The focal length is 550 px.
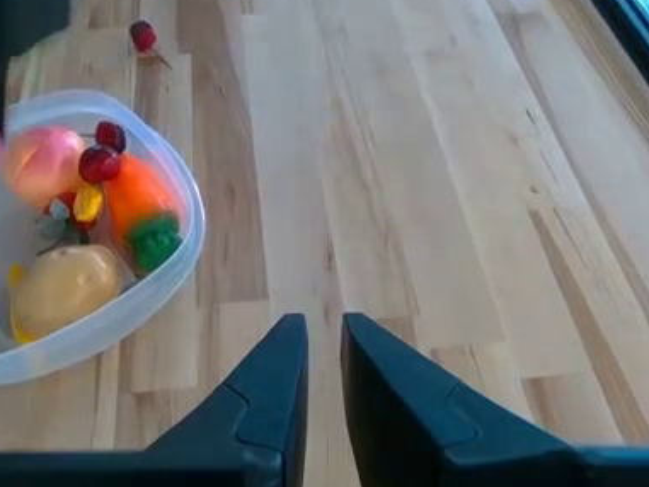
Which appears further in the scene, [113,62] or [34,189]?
[113,62]

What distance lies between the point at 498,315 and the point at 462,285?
0.089 ft

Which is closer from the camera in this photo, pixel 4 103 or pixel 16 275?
pixel 4 103

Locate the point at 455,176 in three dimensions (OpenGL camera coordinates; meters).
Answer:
(0.091, 0.047, -0.397)

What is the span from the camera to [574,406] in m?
0.31

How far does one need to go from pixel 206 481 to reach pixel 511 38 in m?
0.52

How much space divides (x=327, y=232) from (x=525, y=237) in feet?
0.42

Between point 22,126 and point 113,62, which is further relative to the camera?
point 113,62

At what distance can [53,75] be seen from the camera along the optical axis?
423 mm

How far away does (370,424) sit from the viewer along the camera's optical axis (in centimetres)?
8.4

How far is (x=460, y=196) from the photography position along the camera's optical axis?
38.7 centimetres

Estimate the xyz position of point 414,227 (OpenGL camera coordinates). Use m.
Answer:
(0.058, 0.011, -0.369)

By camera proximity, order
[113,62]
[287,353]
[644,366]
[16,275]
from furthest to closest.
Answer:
1. [113,62]
2. [644,366]
3. [16,275]
4. [287,353]

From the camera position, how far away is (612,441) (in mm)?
303

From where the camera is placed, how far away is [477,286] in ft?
1.14

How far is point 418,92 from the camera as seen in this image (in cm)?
44.3

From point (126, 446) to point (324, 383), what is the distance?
0.11 metres

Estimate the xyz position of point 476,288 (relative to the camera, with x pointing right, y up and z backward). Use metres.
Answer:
(0.091, -0.028, -0.347)

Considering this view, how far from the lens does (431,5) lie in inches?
20.10

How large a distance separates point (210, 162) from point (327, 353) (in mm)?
161

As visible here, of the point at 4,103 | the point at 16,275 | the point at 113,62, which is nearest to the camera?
the point at 4,103

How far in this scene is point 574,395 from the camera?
31.5cm

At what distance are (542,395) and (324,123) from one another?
23.4 cm
